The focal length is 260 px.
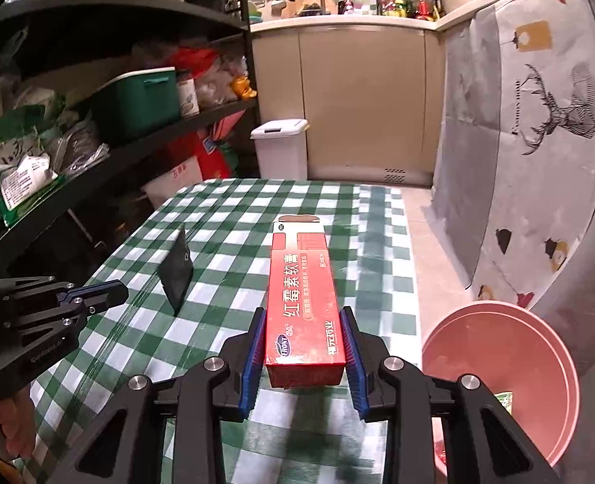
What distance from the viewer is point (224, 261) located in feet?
1.129

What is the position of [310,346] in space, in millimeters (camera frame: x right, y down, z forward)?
(5, 44, 103)

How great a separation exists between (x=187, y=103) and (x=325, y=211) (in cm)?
55.0

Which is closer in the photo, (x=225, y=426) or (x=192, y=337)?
(x=225, y=426)

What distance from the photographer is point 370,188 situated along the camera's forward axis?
0.495 meters

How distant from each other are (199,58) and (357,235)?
30.98 inches

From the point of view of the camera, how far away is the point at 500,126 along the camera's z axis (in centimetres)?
41.4

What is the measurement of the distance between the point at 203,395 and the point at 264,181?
1.739ft

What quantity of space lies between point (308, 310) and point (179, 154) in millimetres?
805

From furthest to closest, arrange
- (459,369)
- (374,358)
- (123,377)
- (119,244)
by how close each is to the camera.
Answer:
1. (119,244)
2. (459,369)
3. (123,377)
4. (374,358)

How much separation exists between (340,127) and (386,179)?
35.1cm

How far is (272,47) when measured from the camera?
36.27 inches

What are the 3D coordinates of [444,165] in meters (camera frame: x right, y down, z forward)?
(0.581, -0.311, 0.889)

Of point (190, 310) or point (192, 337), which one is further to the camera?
point (190, 310)

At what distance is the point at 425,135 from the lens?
3.362 ft

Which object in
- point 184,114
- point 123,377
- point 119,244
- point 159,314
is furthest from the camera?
point 184,114

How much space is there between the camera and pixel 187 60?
622 millimetres

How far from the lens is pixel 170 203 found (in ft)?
1.713

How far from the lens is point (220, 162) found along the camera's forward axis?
936 mm

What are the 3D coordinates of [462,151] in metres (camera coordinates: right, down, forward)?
(0.531, -0.301, 0.684)

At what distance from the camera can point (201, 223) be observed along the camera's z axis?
1.439 feet

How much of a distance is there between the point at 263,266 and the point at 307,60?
103.6cm

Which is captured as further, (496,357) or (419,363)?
(496,357)
